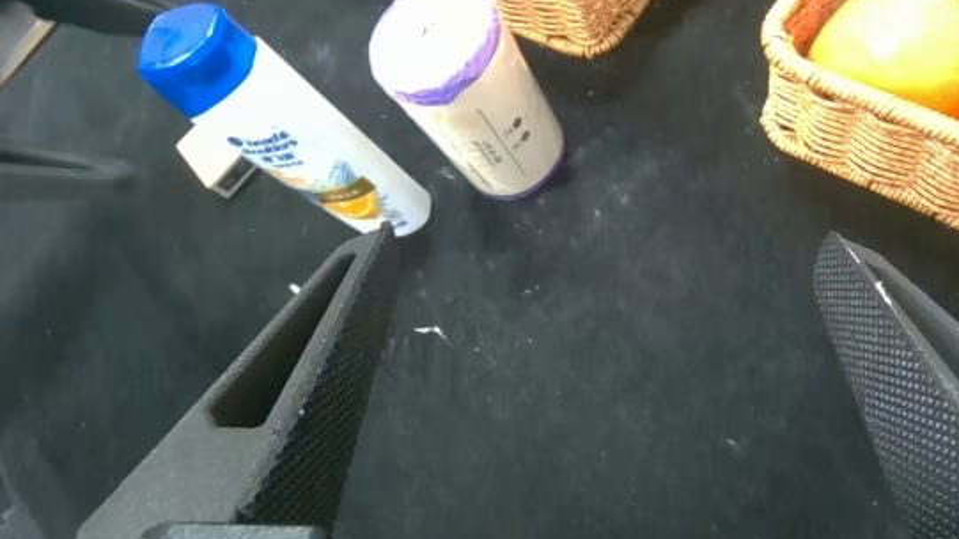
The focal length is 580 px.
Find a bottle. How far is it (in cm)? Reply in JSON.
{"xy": [215, 70], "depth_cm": 22.7}
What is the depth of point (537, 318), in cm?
31.7
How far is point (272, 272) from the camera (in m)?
0.39
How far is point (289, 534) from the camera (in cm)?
6.4
